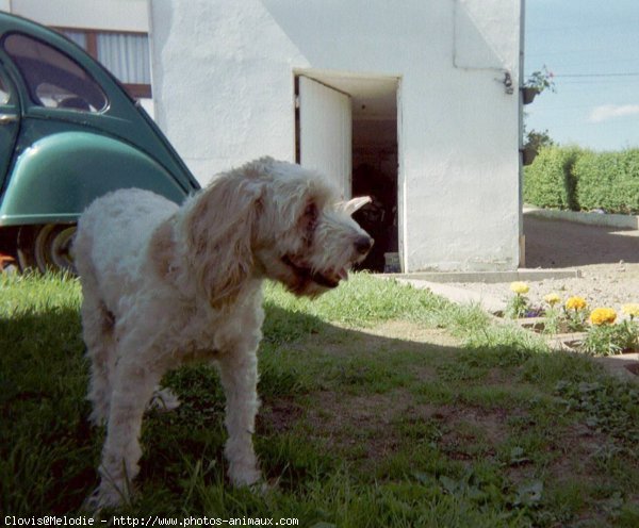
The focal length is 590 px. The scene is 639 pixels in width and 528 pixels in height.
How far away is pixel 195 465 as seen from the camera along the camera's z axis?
8.04ft

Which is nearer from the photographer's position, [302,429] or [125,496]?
[125,496]

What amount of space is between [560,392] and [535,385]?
20 cm

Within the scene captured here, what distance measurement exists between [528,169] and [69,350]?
85.8ft

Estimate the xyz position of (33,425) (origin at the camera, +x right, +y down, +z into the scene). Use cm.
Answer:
(-119, 67, 245)

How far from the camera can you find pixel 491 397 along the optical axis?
3.60 metres

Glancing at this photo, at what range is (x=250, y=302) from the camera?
2.50m

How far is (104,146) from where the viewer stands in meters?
5.03

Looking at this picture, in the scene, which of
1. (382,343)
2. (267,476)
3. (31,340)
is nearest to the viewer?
(267,476)

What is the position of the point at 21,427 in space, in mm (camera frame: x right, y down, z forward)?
(-1197, 657, 2369)

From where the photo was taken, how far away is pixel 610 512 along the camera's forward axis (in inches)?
91.5

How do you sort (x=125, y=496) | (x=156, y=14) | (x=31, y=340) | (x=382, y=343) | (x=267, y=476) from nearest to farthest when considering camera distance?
(x=125, y=496)
(x=267, y=476)
(x=31, y=340)
(x=382, y=343)
(x=156, y=14)

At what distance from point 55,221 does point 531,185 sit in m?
25.5

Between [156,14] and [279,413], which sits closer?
[279,413]

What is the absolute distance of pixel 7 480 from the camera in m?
1.97

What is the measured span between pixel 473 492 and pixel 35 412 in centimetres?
190

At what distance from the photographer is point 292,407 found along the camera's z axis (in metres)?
3.48

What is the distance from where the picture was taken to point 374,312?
576 cm

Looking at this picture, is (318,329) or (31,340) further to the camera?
(318,329)

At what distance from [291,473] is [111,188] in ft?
10.9

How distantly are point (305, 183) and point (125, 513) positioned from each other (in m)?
1.33

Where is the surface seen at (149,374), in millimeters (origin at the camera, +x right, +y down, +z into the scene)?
(-670, 435, 2322)

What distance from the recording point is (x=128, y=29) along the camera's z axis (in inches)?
533
